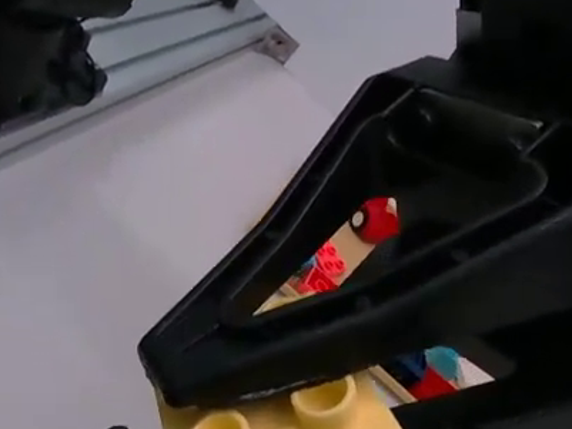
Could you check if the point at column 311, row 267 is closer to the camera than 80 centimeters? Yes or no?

Yes.

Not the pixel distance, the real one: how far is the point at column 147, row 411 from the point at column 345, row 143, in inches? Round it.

11 inches.

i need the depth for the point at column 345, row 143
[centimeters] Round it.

11 centimeters.

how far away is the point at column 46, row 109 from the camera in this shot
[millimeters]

396 millimeters.

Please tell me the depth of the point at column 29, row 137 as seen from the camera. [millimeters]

397 millimeters.

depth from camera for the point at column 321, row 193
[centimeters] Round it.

10 centimeters.

